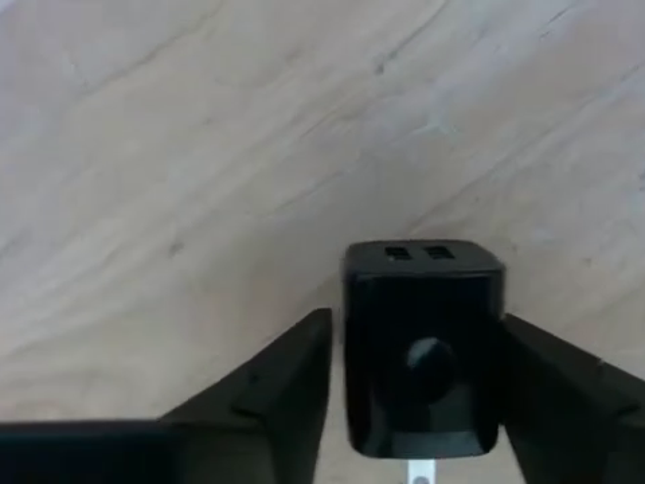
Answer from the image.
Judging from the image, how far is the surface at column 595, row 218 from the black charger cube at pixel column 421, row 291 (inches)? The distance of the surface at column 595, row 218 from the black charger cube at pixel column 421, row 291 is about 2.5 inches.
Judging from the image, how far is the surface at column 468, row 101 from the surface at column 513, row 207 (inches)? The distance of the surface at column 468, row 101 from the surface at column 513, row 207 is about 1.2 inches.
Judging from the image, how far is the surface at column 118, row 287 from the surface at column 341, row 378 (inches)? The distance of the surface at column 118, row 287 from the surface at column 341, row 378 is about 2.6 inches.
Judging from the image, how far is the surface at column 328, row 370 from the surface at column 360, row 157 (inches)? The distance of the surface at column 328, row 370 from the surface at column 360, row 157 is about 2.1 inches.
